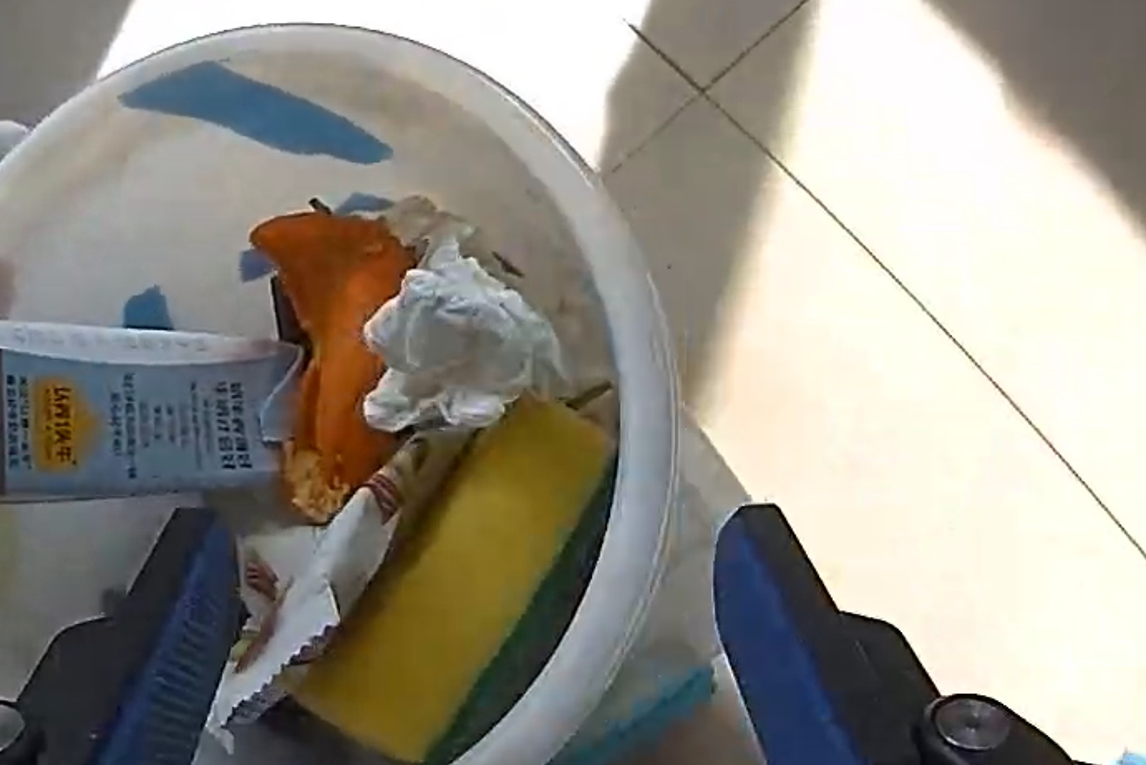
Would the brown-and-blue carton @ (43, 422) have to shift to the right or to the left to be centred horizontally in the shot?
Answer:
Right
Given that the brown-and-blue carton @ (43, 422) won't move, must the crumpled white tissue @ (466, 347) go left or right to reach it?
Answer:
Left
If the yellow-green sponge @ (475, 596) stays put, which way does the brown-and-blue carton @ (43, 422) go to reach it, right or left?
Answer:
Right
